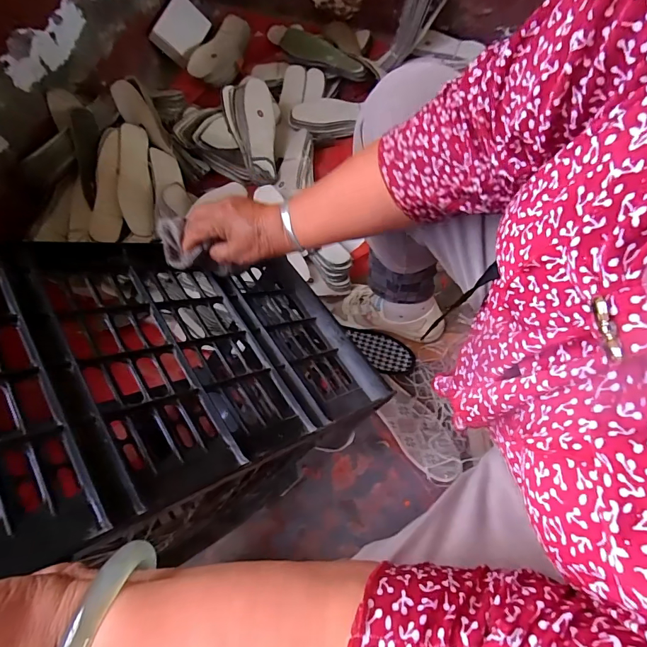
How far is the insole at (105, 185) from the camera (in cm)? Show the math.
Endpoints: (108, 129), (108, 242)
Real size ~ 22.2 cm
Size in the image = 242 - 129 = 113 px
Focal length ~ 400 px
Distance = focal length * real size / size in the image = 400 * 22.2 / 113 = 78.6 cm
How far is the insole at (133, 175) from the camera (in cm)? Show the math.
Endpoints: (129, 124), (139, 242)
Real size ~ 23.9 cm
Size in the image = sqrt((139 - 129)**2 + (242 - 124)**2) = 118 px
Distance = focal length * real size / size in the image = 400 * 23.9 / 118 = 81.0 cm
